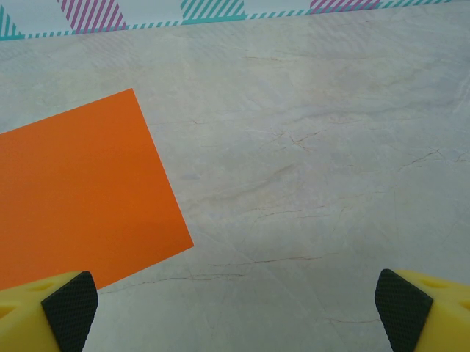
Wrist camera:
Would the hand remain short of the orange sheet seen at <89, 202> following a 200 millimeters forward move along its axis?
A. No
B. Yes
A.
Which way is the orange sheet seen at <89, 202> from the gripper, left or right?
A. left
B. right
A.
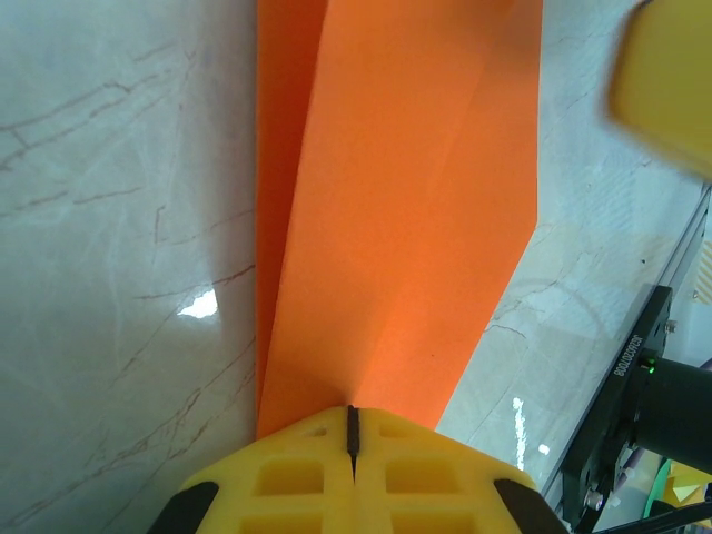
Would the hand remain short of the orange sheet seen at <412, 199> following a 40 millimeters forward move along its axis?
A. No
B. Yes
A.
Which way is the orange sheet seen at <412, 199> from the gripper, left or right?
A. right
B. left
A.
